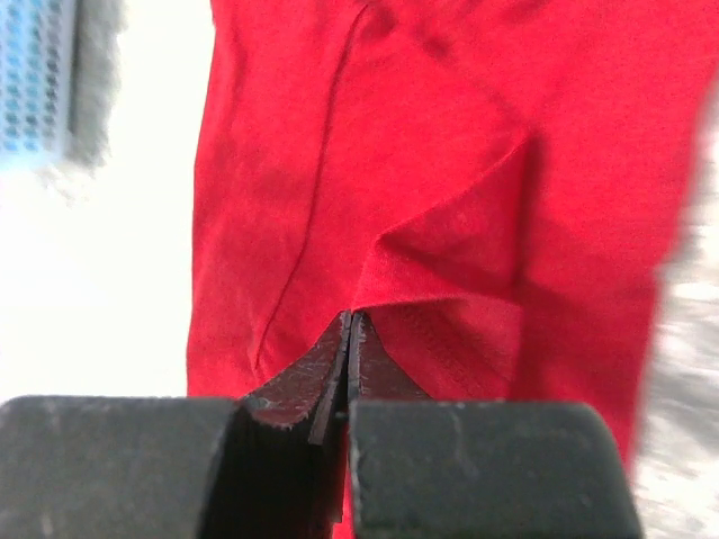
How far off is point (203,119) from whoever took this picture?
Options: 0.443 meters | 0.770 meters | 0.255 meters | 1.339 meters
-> 0.255 meters
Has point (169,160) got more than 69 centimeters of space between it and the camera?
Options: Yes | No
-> No
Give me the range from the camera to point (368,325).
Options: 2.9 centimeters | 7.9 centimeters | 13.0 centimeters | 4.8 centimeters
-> 13.0 centimeters
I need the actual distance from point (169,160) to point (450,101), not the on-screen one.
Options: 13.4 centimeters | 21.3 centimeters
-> 21.3 centimeters
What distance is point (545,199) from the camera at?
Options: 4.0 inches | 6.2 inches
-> 6.2 inches
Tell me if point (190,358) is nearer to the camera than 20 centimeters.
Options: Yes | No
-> No
